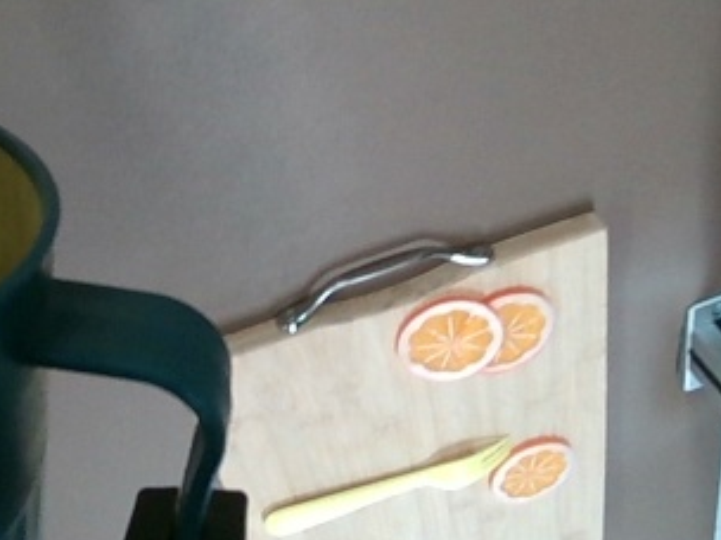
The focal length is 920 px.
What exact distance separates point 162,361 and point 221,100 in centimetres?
29.4

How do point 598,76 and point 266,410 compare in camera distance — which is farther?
point 266,410

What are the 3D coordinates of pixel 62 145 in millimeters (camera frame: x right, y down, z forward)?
(-129, -54, 384)

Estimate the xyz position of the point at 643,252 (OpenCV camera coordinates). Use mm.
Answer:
(157, -11, 541)

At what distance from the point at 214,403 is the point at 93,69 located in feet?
0.931

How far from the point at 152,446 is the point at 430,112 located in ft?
0.803

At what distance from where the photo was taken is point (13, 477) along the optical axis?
0.120 metres

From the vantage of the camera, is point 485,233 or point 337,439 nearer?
point 485,233

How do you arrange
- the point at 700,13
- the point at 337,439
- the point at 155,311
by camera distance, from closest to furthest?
the point at 155,311 → the point at 700,13 → the point at 337,439

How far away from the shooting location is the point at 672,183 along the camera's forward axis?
1.686ft

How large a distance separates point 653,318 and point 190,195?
12.05 inches

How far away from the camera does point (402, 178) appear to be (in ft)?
1.495

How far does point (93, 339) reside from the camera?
0.117 metres

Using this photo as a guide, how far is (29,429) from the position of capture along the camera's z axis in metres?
0.121

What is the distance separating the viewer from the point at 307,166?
433mm

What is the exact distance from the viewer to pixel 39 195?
125mm

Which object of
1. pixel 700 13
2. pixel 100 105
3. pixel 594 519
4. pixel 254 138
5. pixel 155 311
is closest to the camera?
pixel 155 311

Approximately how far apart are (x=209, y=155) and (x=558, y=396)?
0.918 ft

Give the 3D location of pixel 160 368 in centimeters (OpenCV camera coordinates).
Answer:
(-2.6, 1.3, 11.7)

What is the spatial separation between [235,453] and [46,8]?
0.274 m

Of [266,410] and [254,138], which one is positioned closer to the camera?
[254,138]

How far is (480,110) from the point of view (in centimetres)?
44.5

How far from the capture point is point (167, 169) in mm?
409
